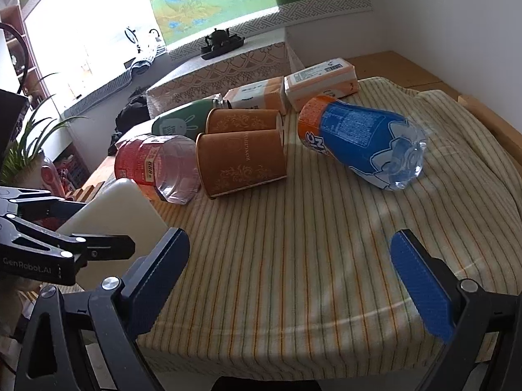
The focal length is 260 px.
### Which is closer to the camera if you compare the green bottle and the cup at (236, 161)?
the cup

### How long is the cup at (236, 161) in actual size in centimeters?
8.5 cm

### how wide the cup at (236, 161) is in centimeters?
5.9 cm

